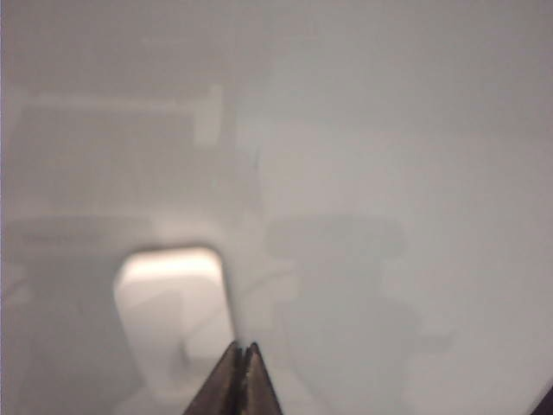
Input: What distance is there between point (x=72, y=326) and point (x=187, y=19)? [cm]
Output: 21.2 cm.
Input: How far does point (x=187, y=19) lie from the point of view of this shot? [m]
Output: 0.205 m.
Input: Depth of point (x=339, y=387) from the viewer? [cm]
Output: 34.6 cm.
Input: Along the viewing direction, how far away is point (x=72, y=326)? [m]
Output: 0.269 m.
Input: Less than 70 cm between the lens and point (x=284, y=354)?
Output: Yes.
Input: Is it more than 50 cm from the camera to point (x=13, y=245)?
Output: No.
